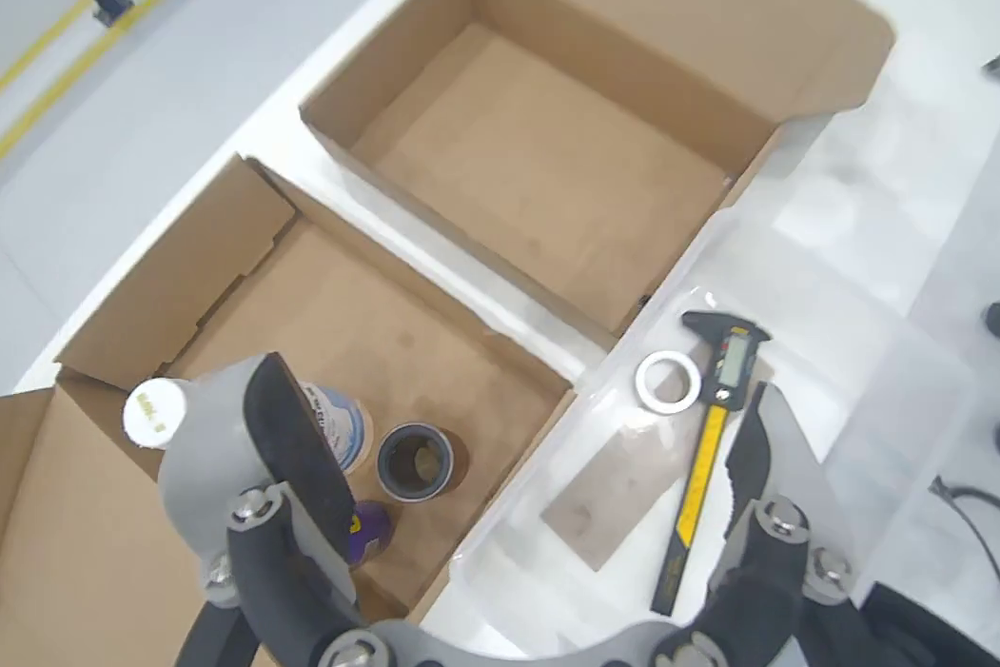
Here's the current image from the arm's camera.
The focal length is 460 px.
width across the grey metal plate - 58mm
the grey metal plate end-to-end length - 131mm
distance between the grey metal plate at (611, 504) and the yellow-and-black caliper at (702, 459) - 77mm
